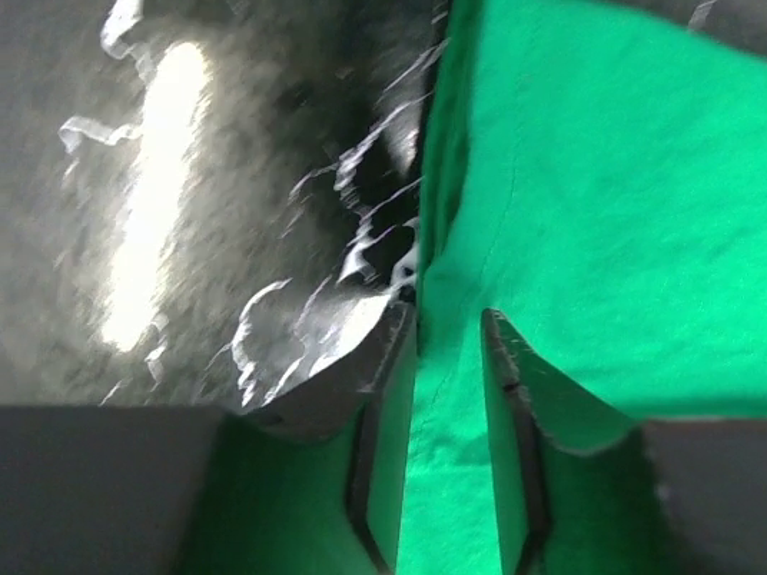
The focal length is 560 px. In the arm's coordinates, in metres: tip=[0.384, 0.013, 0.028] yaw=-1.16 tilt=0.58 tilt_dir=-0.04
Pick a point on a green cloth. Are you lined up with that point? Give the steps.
Green cloth: pixel (680, 210)
Going straight down, the gripper lands at: (436, 299)
Gap right in the picture: about 0.076 m
Gap up in the picture: about 0.022 m
Picture right, in the arm's axes = (cos(yaw), sin(yaw)) = (cos(-1.16), sin(-1.16)) = (0.399, -0.917)
Picture up, in the arm's axes = (-sin(yaw), cos(yaw)) = (0.917, 0.399)
Move = gap right * picture right + gap up * picture up = 0.076 * (0.399, -0.917) + 0.022 * (0.917, 0.399) = (0.050, -0.061) m
Target = tip + move = (0.384, 0.013) + (0.050, -0.061) = (0.434, -0.048) m
Distance to move = sqrt(0.050^2 + (-0.061)^2) = 0.079 m
Lined up (within 0.02 m)? 0.079 >= 0.02, so no
